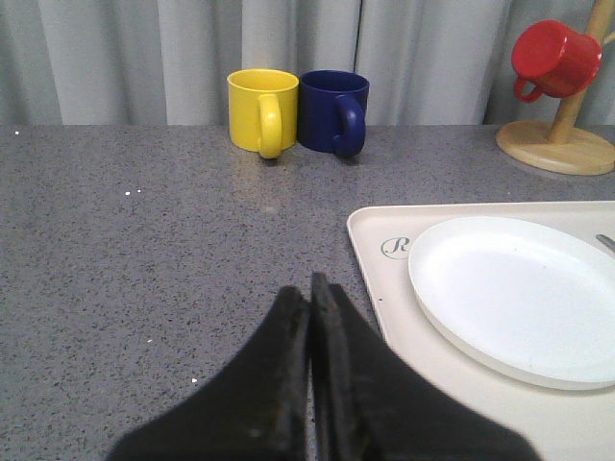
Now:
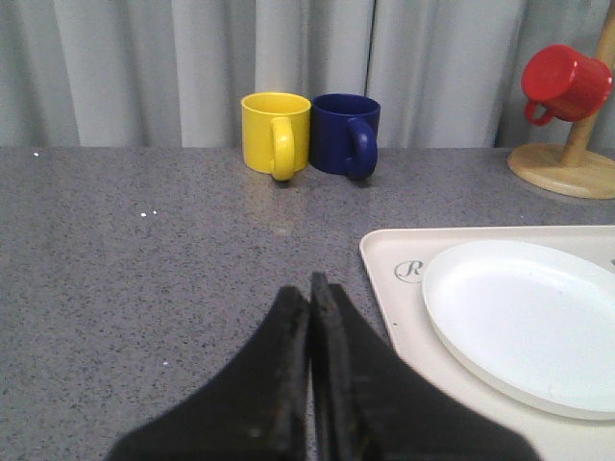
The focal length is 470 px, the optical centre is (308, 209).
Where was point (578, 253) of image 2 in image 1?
[563, 228]
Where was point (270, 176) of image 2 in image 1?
[257, 154]
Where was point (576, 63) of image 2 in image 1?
[566, 39]
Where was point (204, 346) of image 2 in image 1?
[189, 323]
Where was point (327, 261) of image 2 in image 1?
[314, 239]
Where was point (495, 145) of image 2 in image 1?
[483, 122]
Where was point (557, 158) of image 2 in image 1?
[545, 135]
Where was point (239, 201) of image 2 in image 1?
[226, 179]
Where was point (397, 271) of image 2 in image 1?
[383, 247]
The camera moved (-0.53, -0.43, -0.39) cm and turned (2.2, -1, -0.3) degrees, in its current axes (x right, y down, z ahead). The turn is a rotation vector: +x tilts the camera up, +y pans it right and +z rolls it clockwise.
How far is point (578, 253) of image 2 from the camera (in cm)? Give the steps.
In image 1: (563, 228)
Lens distortion: small
Without the rotation = (563, 228) rotated by (-2.2, 1, 0.3) degrees = (574, 248)
Parallax in y = 248 - 253 = -5 px, too small to triangulate
Depth ≈ 46.6 cm
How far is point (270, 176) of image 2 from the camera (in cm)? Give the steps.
In image 1: (257, 154)
Lens distortion: small
Without the rotation = (257, 154) rotated by (-2.2, 1, 0.3) degrees = (266, 172)
Parallax in x = 266 - 270 = -4 px, too small to triangulate
Depth ≈ 59.5 cm
